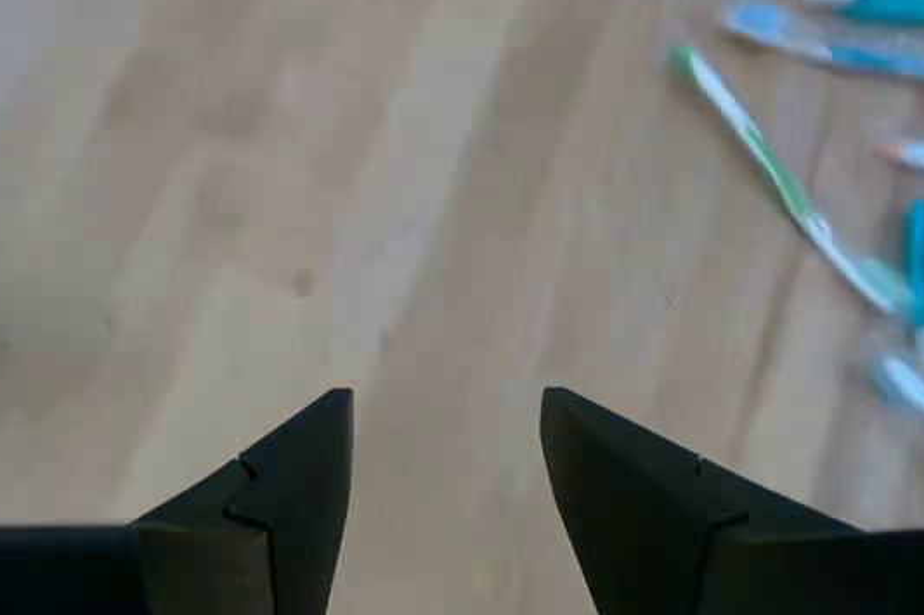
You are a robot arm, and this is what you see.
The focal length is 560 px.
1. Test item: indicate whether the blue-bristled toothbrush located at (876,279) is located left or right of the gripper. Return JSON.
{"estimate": "right"}
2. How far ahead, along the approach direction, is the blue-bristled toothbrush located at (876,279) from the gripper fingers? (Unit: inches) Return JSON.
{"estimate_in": 7.5}
